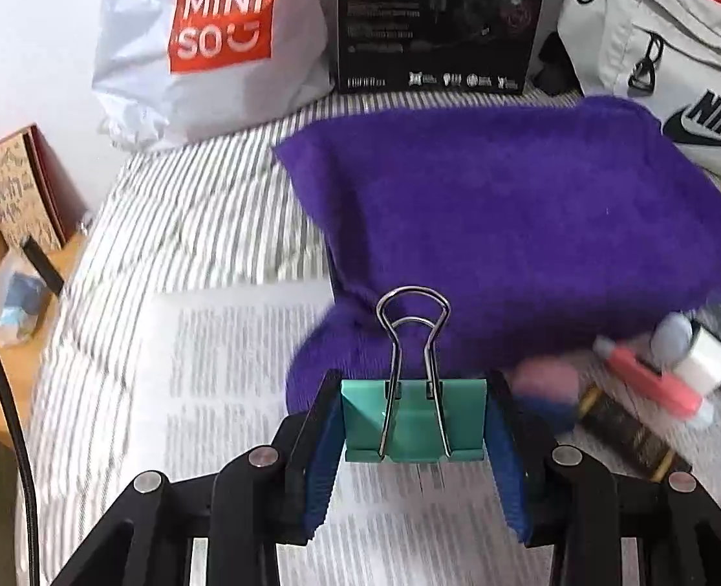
Pixel (129, 273) lies at roughly 25.1 cm from the camera.
Along the camera's viewing axis, pixel (265, 129) is 35.3 cm out.
distance from pixel (508, 15) to pixel (191, 221) is roughly 35.7 cm
